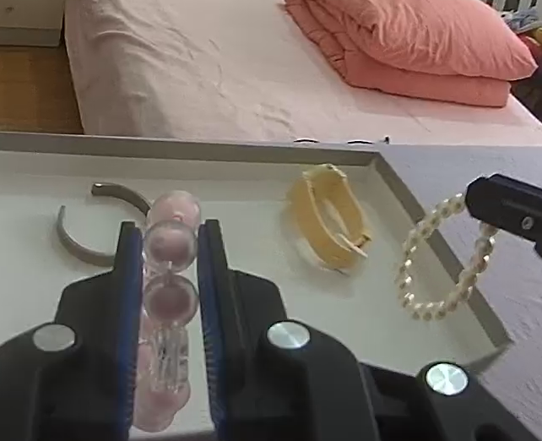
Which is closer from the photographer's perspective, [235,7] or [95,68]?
[95,68]

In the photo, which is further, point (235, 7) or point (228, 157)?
point (235, 7)

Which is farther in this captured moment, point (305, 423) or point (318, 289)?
point (318, 289)

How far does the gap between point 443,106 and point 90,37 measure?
104.8cm

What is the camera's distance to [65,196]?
323mm

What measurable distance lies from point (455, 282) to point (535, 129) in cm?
145.0

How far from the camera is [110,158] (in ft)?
1.125

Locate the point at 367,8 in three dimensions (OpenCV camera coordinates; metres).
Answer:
(0.270, -0.539, 1.266)

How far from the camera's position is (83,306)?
0.279 ft

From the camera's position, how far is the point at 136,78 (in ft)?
3.515

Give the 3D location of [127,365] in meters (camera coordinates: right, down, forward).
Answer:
(-0.020, 0.022, 0.074)

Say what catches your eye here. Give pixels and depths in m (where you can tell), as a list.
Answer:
- pink bead bracelet (170,228)
- pearl bracelet (443,262)
- white tray (4,169): 0.308 m

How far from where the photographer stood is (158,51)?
1151mm

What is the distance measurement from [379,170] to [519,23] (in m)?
2.465

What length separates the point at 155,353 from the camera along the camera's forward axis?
0.394ft

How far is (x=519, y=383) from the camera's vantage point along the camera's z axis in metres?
0.342

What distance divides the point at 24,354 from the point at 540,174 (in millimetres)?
673

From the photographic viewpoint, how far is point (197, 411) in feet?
0.778
